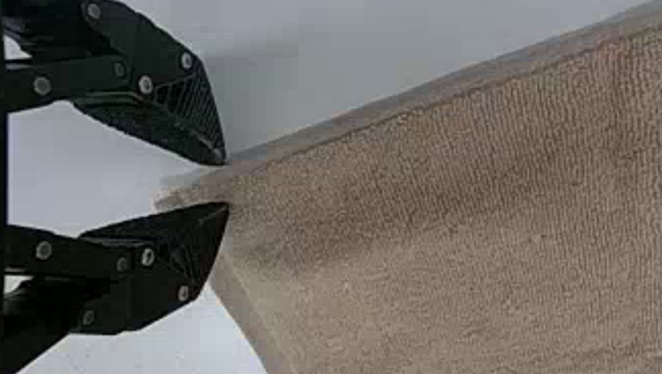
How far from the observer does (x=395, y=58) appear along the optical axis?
0.171 meters

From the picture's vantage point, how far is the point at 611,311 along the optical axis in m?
0.199

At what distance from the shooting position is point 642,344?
0.206 metres

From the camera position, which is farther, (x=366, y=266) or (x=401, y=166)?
(x=366, y=266)

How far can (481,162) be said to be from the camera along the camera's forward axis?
17.5 centimetres

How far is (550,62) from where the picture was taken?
154 mm

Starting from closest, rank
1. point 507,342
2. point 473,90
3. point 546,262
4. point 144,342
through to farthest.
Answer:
point 473,90 → point 546,262 → point 507,342 → point 144,342

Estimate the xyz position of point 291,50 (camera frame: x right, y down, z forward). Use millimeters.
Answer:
(-15, -54, 175)

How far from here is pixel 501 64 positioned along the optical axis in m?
0.163

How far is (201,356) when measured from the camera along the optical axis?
260mm

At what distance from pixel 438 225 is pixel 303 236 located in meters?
0.060

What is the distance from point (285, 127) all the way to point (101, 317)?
0.095 m

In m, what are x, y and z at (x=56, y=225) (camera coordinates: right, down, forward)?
(-0.132, 0.018, 0.229)

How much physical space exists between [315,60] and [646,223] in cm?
15.6

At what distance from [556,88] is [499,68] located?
23 mm

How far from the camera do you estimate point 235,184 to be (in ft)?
0.639

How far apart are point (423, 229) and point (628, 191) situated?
0.285 ft

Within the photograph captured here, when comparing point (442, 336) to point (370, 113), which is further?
point (442, 336)

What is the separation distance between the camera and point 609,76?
0.152m

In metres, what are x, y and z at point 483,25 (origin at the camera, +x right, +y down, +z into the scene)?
(0.058, -0.061, 0.160)

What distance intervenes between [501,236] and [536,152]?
0.041 meters

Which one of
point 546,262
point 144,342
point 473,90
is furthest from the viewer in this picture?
point 144,342
